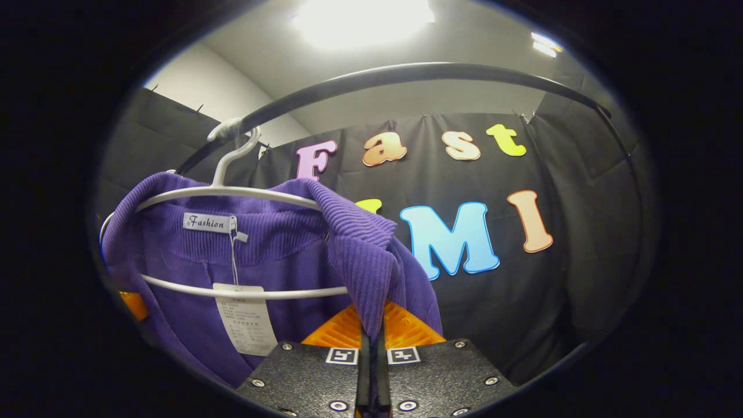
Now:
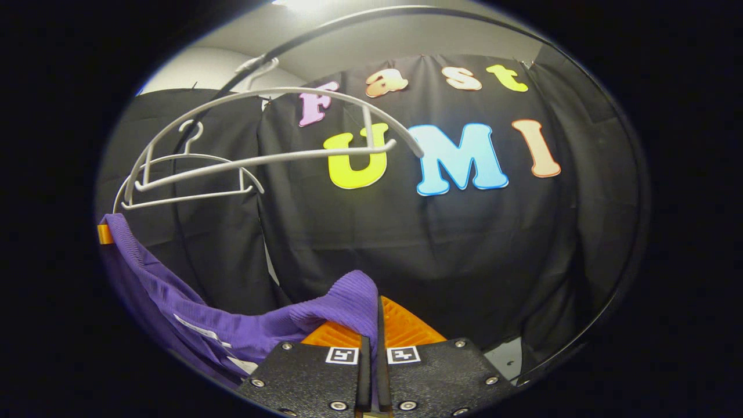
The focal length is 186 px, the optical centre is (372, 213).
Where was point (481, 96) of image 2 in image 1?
[479, 165]
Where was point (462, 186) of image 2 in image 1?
[452, 271]
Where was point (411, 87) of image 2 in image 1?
[409, 156]
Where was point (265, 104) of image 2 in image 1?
[262, 152]
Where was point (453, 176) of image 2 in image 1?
[444, 262]
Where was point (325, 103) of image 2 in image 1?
[320, 166]
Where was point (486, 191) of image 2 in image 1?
[476, 274]
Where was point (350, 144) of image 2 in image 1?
hidden
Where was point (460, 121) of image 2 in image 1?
[455, 199]
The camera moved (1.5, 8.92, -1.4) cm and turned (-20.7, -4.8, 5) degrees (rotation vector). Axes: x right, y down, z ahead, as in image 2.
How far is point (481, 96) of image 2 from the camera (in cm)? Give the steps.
Same point in image 1: (479, 165)
Lens distortion: too large to triangulate
Depth ≈ 54.2 cm
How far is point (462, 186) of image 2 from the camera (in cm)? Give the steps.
Same point in image 1: (452, 271)
Lens distortion: too large to triangulate
Depth ≈ 57.8 cm
